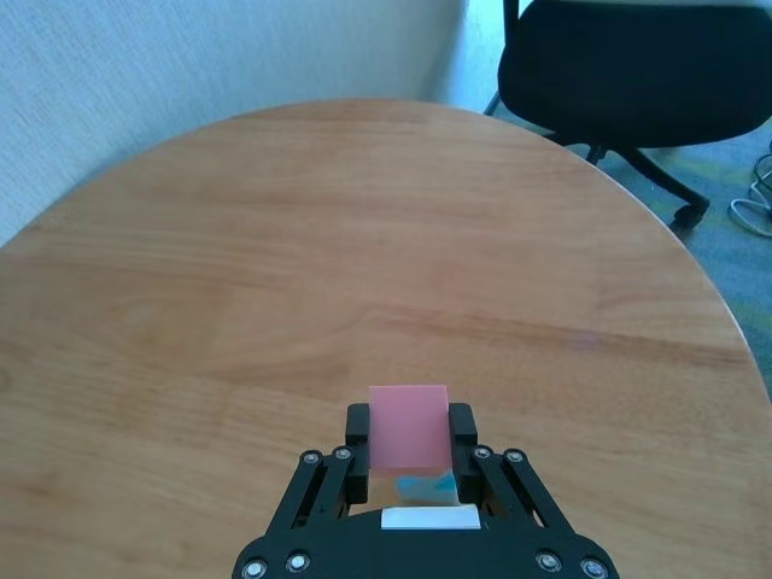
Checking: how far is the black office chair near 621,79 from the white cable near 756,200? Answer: Close to 0.657 m.
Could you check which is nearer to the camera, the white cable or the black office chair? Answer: The black office chair.
